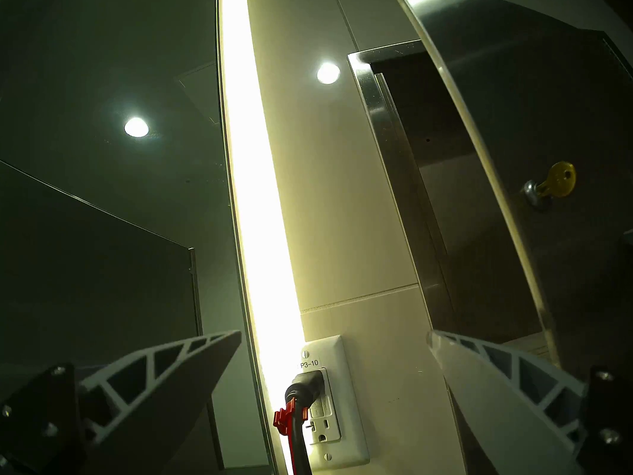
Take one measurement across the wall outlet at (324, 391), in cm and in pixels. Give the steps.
True span ≈ 12.1 cm
Edge pixels: (314, 340), (341, 467)
Span in the image = √((341 - 314)² + (467 - 340)²) = 130 px
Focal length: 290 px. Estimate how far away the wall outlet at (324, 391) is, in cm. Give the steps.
Depth = focal length · true span / span in the image = 290 · 12.1 / 130 = 27.0 cm
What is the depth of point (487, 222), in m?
0.286
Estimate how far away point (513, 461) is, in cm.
6.6
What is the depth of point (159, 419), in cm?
6.7
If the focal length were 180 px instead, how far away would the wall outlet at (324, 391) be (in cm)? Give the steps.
Depth = focal length · true span / span in the image = 180 · 12.1 / 130 = 16.8 cm
